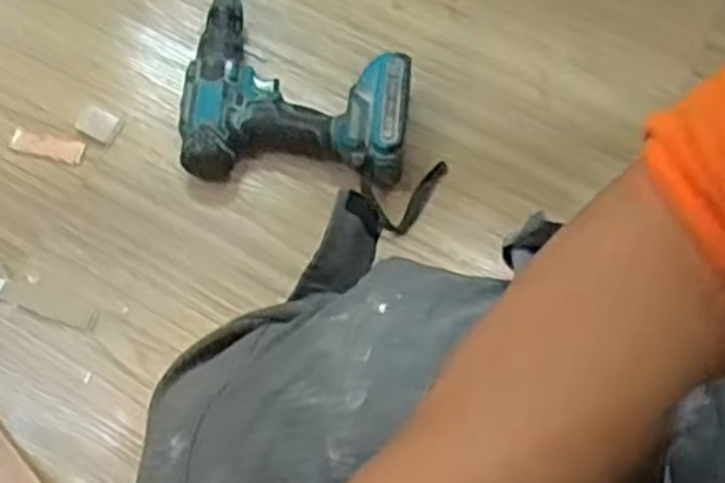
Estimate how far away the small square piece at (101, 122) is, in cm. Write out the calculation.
Edges: (79, 114), (117, 134)
Actual size ≈ 4.3 cm
Size in the image = √((117 - 79)² + (134 - 114)²) = 43 px
Focal length ≈ 860 px
Distance from the camera = focal length × actual size / size in the image = 860 × 4.3 / 43 = 86.0 cm
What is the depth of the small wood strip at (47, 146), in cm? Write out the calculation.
Edges: (10, 138), (83, 154)
Actual size ≈ 7.4 cm
Size in the image = √((83 - 10)² + (154 - 138)²) = 75 px
Distance from the camera = focal length × actual size / size in the image = 860 × 7.4 / 75 = 84.9 cm
